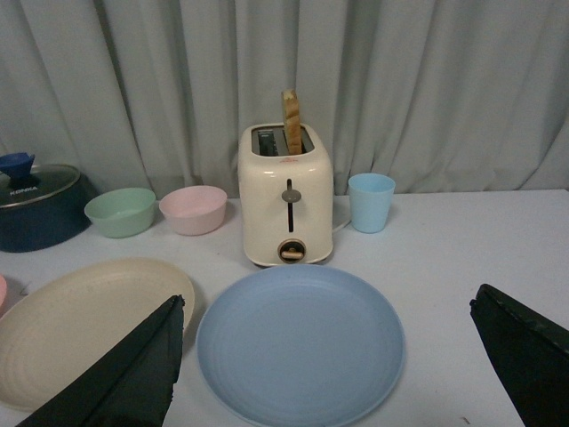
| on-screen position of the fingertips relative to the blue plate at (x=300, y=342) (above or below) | above |
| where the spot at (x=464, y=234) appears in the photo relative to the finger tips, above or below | above |
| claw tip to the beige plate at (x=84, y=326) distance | 43.1cm |
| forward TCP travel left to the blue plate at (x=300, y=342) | 20.2cm |
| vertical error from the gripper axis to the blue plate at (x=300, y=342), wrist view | down: 25.4cm |
